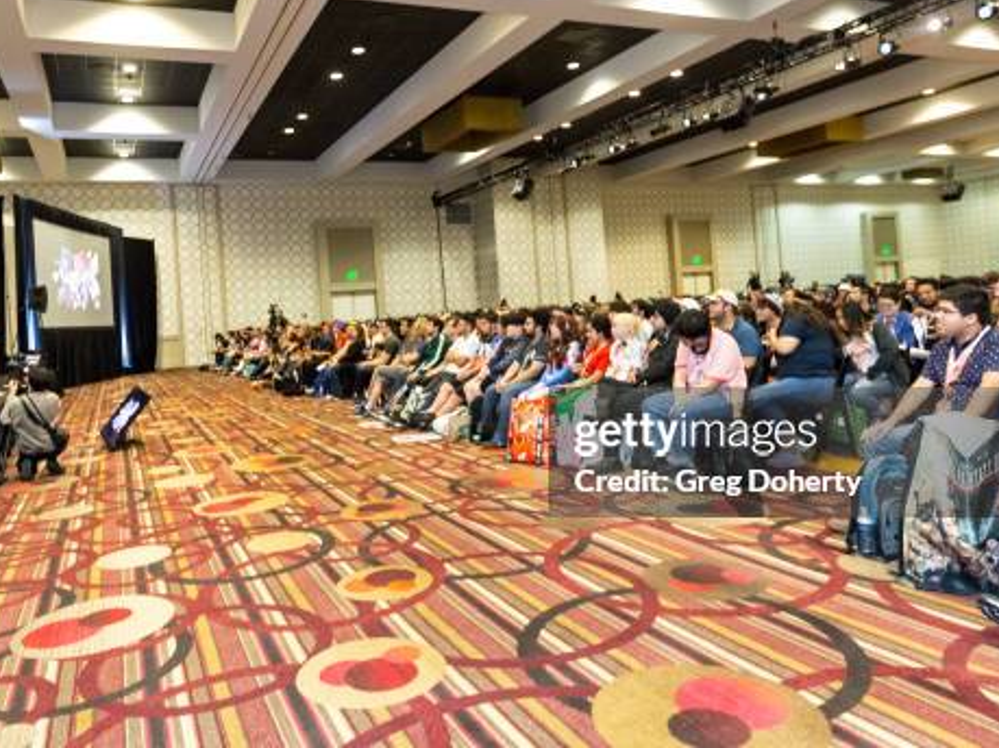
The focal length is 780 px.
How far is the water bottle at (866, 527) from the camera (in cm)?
296.9
